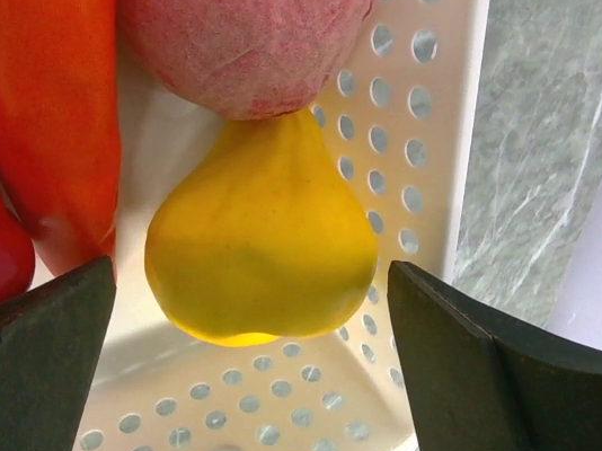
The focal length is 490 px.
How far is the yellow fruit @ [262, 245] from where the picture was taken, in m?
0.137 m
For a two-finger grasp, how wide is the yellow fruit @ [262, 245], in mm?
67 mm
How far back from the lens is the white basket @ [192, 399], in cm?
19.8 cm
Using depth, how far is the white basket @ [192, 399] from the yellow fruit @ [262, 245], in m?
0.095 m
